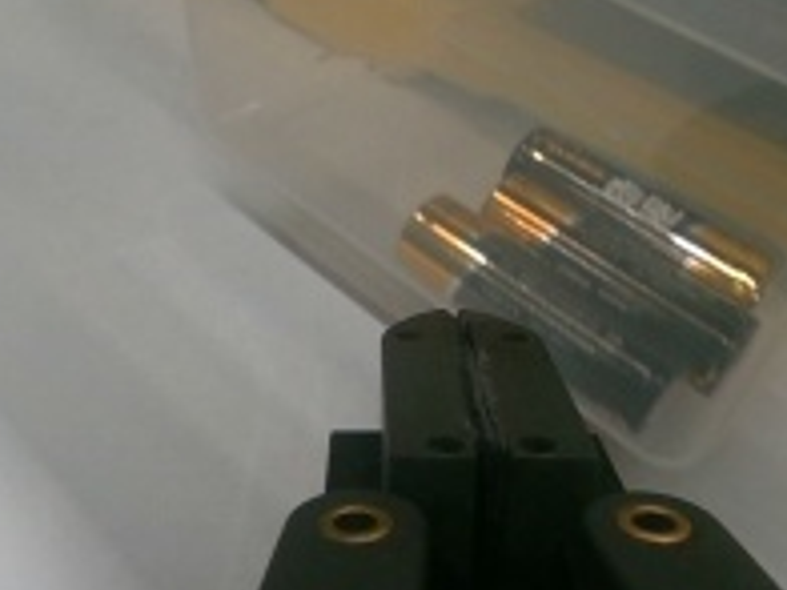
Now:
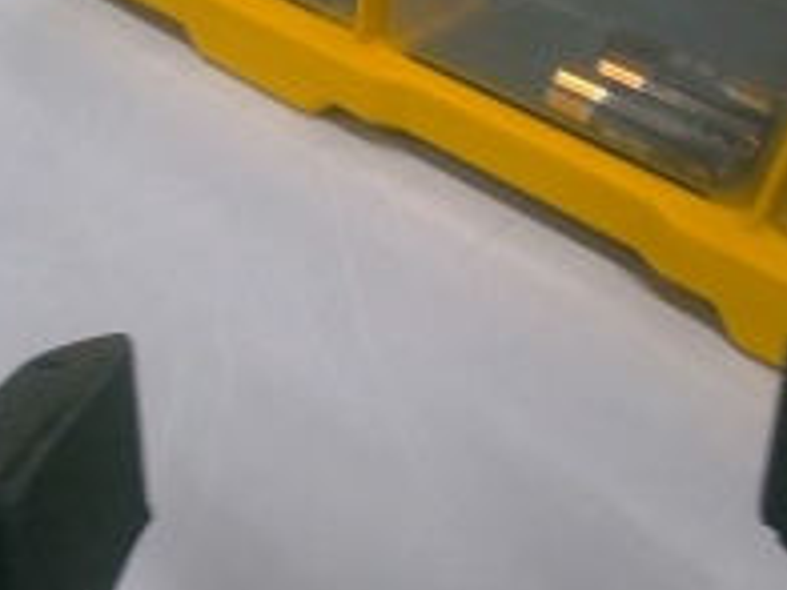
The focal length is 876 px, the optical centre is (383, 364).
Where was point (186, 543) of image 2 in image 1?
out of view
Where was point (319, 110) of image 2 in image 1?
[407, 78]
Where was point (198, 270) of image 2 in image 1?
[277, 268]
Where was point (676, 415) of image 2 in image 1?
out of view
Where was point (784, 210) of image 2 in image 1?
out of view
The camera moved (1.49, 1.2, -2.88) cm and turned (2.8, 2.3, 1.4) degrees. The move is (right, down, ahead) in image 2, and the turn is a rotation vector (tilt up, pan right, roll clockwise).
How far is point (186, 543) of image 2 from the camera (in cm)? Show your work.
Match in image 1: out of view, so can't triangulate
Depth by eye ~ 15.8 cm
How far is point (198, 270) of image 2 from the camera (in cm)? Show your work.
Match in image 1: (277, 268)
Lens distortion: small
With the camera's turn undone = (277, 268) rotated by (-2.8, -2.3, -1.4) degrees = (240, 314)
Disparity in y = 314 - 270 = 44 px
Pixels from centre = 314 - 364 = -50 px
Depth = (focal length * move down - pixels from centre * move ahead) / disparity = (876 * 1.2 - (-50) * (-2.88)) / 44 = (1051.2 - 144) / 44 = 907.2 / 44 = 20.6 cm
